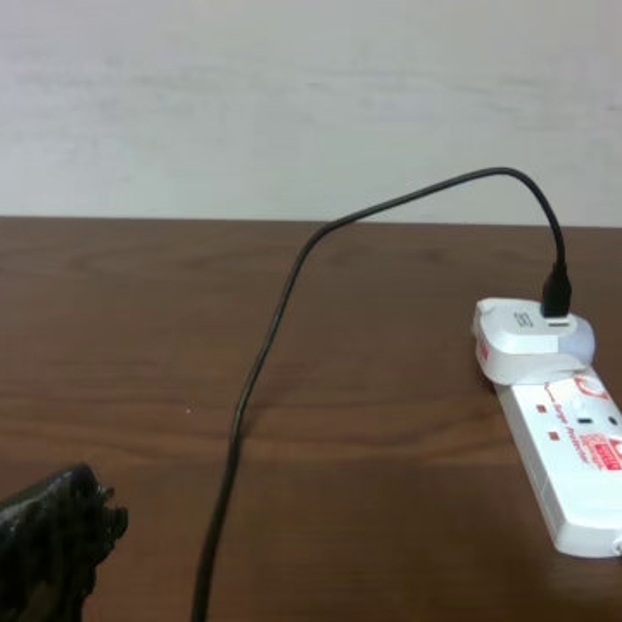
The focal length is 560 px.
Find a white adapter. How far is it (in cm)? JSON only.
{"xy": [595, 477], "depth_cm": 28.5}
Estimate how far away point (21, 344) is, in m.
0.411
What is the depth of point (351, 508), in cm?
29.4
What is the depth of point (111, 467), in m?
0.314
